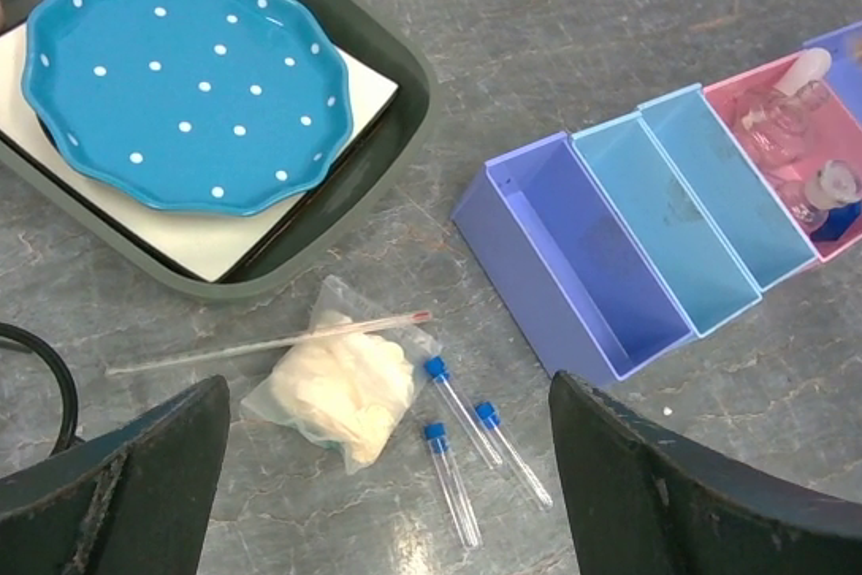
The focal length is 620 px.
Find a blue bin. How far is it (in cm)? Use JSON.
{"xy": [755, 222], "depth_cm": 50.0}
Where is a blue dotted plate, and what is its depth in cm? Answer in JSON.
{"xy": [184, 84], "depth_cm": 39.7}
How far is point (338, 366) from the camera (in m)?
0.391
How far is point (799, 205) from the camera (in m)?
0.503
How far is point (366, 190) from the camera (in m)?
0.408
